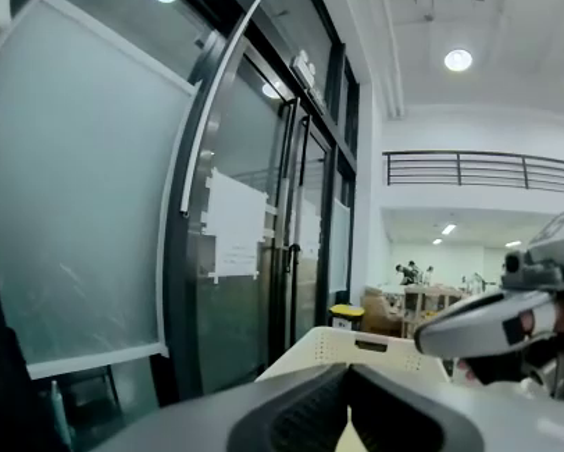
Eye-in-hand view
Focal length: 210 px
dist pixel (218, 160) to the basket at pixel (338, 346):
43.9in
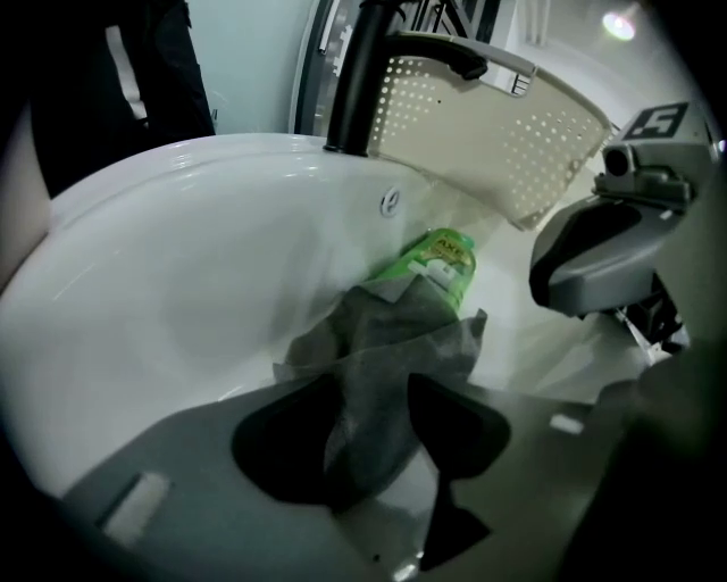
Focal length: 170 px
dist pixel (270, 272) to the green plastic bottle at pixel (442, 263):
6.8in
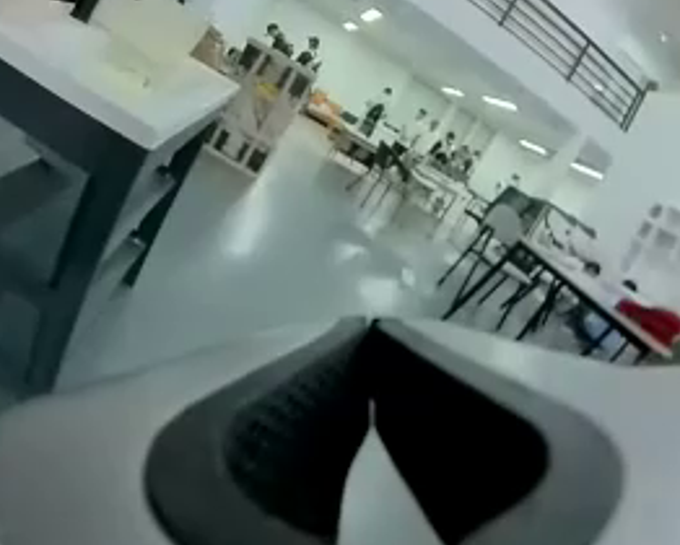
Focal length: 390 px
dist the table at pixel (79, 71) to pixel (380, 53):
208.0in
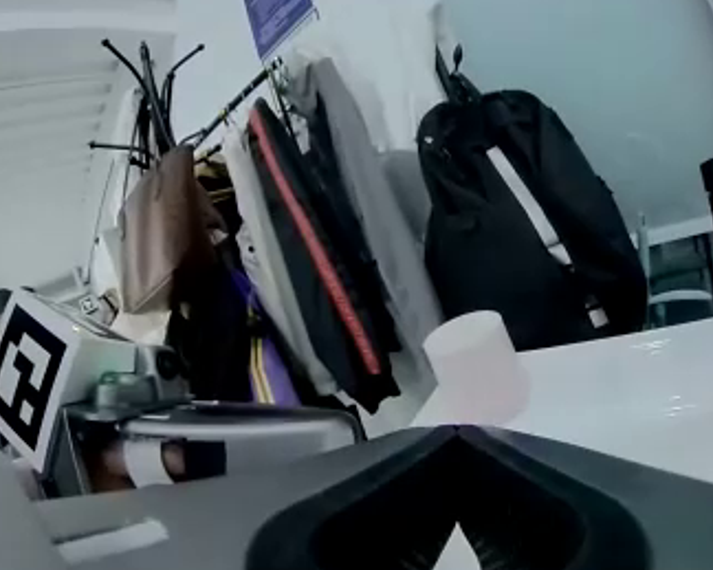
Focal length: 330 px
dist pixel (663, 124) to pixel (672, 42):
10.1in
